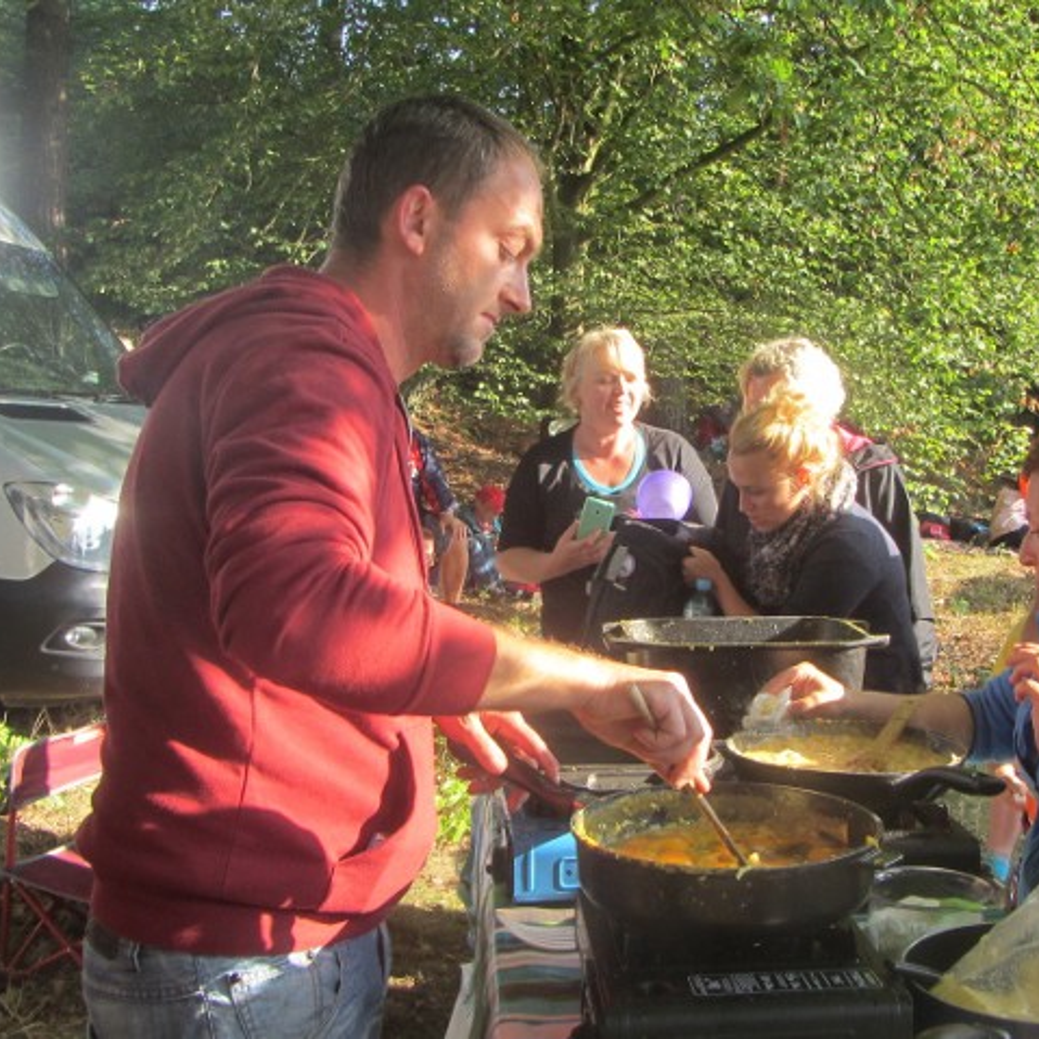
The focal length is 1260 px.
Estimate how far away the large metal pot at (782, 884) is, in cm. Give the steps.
Endpoints: (575, 849), (882, 849)
Real span ≈ 35.6 cm
Span in pixels = 882 − 575 = 307 px
Depth = focal length × real span ÷ span in pixels = 1260 × 35.6 ÷ 307 = 146.1 cm
